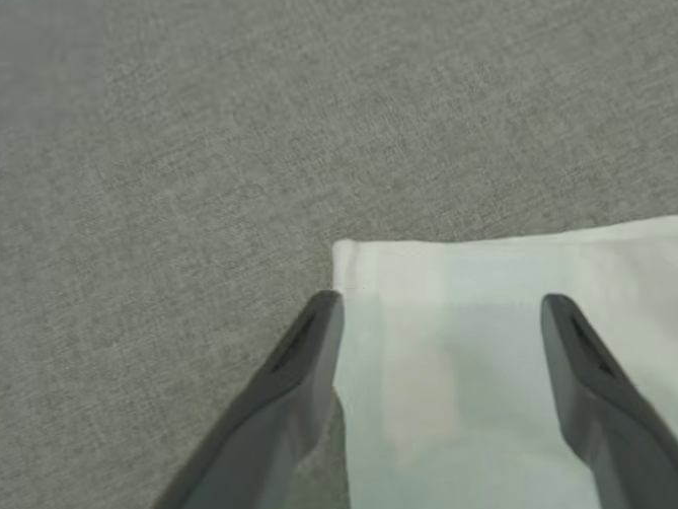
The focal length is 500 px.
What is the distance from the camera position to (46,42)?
0.188 meters

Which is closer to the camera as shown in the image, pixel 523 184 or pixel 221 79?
pixel 523 184

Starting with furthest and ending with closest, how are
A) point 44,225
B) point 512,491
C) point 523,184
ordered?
point 44,225 > point 523,184 > point 512,491

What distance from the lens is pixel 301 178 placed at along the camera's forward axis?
0.501ft

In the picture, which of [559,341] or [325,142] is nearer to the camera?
[559,341]

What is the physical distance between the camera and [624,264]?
126 millimetres

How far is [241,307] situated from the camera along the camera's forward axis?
147mm

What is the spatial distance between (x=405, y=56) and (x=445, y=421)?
111 mm

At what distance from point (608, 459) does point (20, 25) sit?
225 millimetres

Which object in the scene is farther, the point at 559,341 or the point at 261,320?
the point at 261,320

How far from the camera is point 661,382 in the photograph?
0.114 metres

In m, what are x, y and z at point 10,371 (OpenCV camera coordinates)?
(-0.093, 0.034, 0.156)

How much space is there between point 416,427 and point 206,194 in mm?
91

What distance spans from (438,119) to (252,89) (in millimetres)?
59

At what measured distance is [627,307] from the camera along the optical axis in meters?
0.122

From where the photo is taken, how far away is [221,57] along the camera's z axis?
0.169 metres

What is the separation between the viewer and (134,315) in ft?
0.499

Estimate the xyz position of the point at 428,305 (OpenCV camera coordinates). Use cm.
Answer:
(2.5, 1.4, 13.6)

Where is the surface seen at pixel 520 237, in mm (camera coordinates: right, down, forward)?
(52, -5, 136)

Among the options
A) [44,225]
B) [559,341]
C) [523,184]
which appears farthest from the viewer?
[44,225]

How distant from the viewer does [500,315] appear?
0.131 meters

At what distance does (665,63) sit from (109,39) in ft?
0.591
